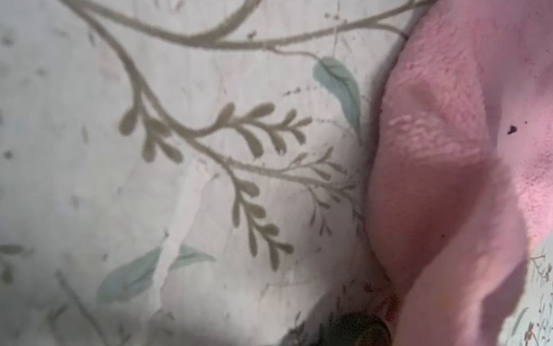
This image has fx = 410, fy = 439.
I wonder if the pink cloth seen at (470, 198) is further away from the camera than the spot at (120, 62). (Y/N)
Y
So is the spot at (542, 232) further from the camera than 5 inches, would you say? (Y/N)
Y
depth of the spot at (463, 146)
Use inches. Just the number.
4.5
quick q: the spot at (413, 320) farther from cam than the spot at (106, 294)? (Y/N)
Y
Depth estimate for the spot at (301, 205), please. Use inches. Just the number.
4.1
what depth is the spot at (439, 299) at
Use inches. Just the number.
3.7
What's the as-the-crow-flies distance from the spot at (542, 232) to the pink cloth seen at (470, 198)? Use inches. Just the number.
6.4
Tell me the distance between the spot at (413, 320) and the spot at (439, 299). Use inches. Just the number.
0.3
